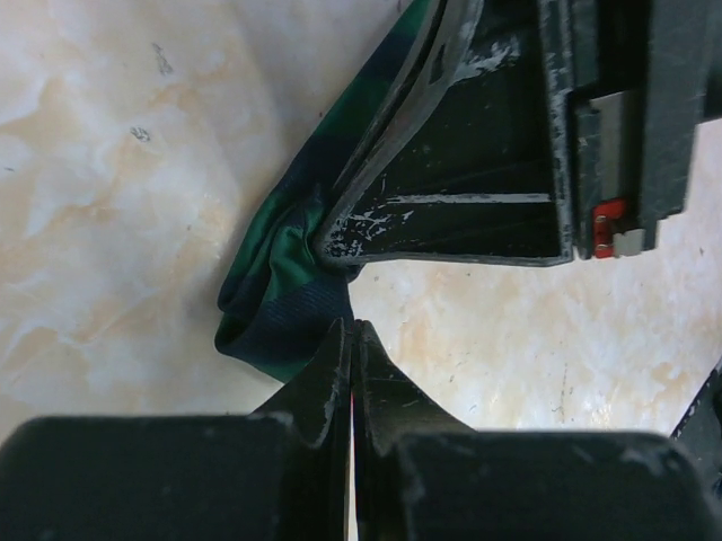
Please compare the surface at [445, 108] and the surface at [502, 239] and say which is nearer to the camera. Reply in plain English.
The surface at [445, 108], by the look of it.
Depth-wise, which is further back, the surface at [656, 47] or the surface at [168, 498]? Reply in plain English.
The surface at [656, 47] is further.
How far does the surface at [524, 227] lie from the point of view of this shot? Reply in plain English.
The camera is 14.2cm from the surface at [524, 227].
Taking depth into account, what's the distance between the surface at [445, 108] and the surface at [502, 239]? Reply in plain English.
~4.4cm
Is it more than 6cm from the camera to the surface at [573, 451]? Yes or no?
No.
Let me know the depth of the surface at [579, 428]. Reply in plain English.
Roughly 28.2cm from the viewpoint.
How far do you reckon the surface at [579, 428] is from the surface at [524, 227]? Reply in plain English.
Roughly 19.1cm in a straight line.
